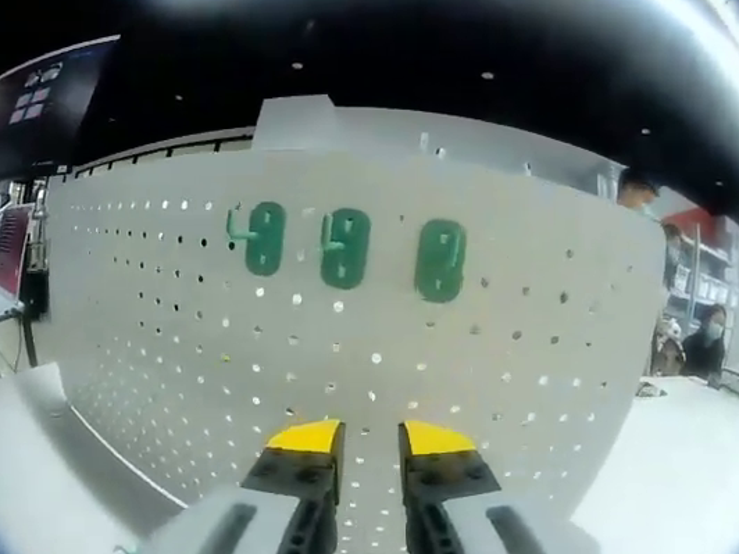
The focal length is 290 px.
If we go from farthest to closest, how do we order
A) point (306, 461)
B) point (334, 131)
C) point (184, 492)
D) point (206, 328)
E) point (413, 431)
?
point (334, 131)
point (184, 492)
point (206, 328)
point (413, 431)
point (306, 461)

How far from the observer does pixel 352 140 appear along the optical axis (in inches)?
102.80

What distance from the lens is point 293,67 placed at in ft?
6.89

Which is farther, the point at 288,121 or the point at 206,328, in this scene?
the point at 288,121

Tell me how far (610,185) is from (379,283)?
8.625 ft

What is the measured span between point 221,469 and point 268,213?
0.22 m

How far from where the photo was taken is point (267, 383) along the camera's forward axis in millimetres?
178

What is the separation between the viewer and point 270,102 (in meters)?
2.66

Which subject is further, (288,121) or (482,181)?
(288,121)

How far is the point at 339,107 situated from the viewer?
2.64 meters

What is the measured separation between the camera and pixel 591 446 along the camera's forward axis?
0.467 ft

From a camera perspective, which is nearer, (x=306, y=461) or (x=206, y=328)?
(x=306, y=461)

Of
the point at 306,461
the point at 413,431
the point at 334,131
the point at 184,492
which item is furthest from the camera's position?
the point at 334,131

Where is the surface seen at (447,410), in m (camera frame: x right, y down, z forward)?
(0.047, 0.080, 0.159)

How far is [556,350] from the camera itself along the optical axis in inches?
5.77

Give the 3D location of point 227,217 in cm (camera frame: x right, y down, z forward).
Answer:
(-9.4, -4.0, 17.5)

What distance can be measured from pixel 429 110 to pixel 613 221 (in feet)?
9.59

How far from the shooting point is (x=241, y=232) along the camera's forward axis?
0.17m

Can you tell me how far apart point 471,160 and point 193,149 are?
360.0 centimetres

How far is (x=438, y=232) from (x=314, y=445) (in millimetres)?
120

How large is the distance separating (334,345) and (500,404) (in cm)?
10.8

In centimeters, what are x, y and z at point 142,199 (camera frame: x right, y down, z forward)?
(-19.5, -6.9, 19.1)

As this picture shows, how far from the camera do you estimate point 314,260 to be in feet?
0.55
